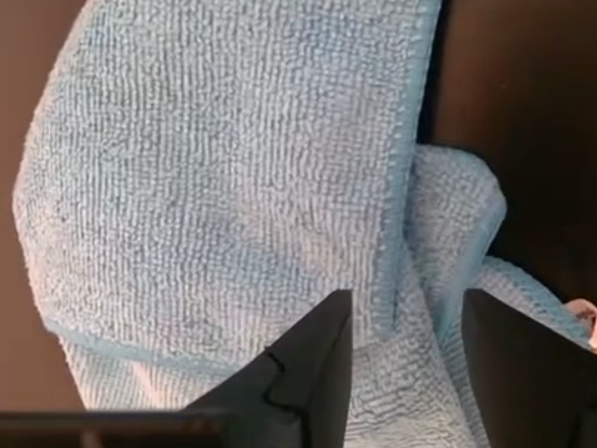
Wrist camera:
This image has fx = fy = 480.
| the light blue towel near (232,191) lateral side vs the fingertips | Left |
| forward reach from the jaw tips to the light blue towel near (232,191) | 2.6 centimetres |
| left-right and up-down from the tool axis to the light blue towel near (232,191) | Left by 4.5 centimetres and up by 2.2 centimetres |
